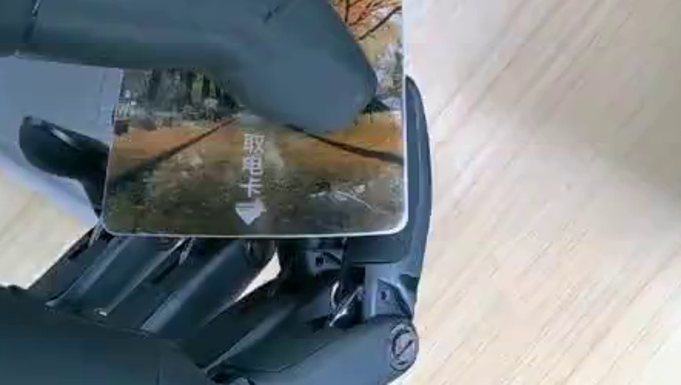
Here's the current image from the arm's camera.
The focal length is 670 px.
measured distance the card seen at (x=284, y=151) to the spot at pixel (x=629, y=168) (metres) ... 0.228
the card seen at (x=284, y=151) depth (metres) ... 0.120
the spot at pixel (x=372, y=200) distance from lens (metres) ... 0.119
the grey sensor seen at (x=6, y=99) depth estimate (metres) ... 0.213
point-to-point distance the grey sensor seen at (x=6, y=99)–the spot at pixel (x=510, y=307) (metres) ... 0.217
